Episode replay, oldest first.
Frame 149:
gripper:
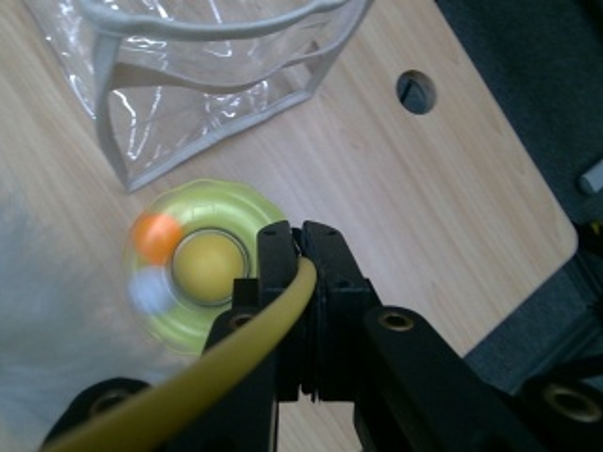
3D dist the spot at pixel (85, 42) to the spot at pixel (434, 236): 37.6 cm
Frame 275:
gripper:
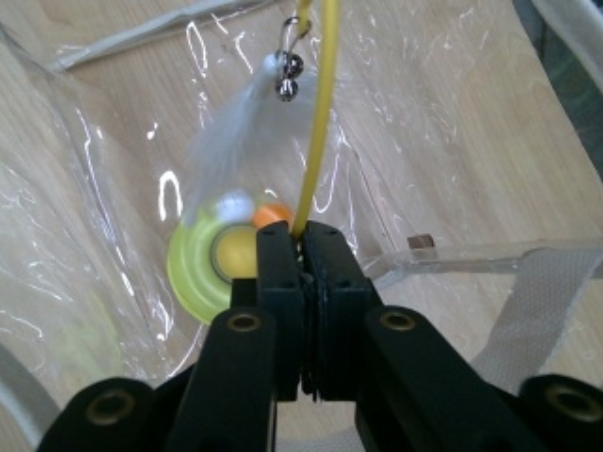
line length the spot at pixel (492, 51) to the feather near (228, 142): 23.5 cm
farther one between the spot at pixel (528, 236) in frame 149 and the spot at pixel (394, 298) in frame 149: The spot at pixel (528, 236) in frame 149
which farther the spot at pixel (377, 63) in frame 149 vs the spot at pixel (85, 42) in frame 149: The spot at pixel (377, 63) in frame 149
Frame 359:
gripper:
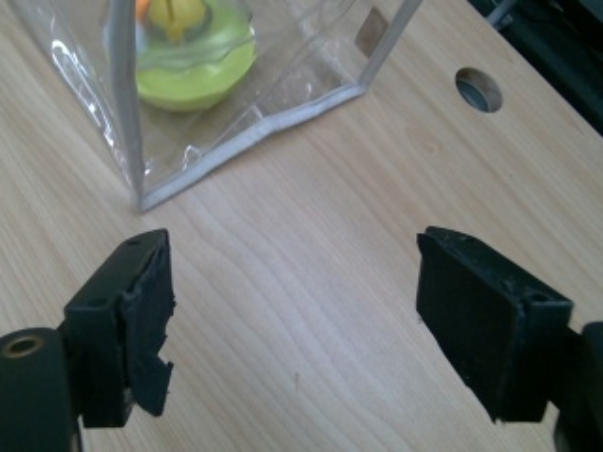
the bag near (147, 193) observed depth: 22.9 cm
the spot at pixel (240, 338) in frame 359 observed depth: 22.4 cm
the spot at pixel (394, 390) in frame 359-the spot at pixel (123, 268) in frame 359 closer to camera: The spot at pixel (123, 268) in frame 359
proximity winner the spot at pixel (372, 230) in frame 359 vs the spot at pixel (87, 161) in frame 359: The spot at pixel (87, 161) in frame 359
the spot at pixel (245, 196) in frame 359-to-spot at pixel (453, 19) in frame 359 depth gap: 14.6 cm
